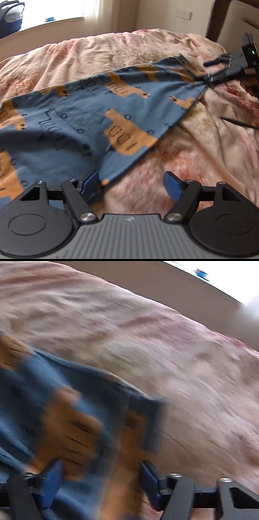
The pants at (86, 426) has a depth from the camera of 17.4 centimetres.
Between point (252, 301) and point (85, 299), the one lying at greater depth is point (252, 301).
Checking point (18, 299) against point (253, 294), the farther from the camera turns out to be point (253, 294).
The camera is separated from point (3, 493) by 7.7 centimetres.
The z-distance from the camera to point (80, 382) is 20.4 centimetres.
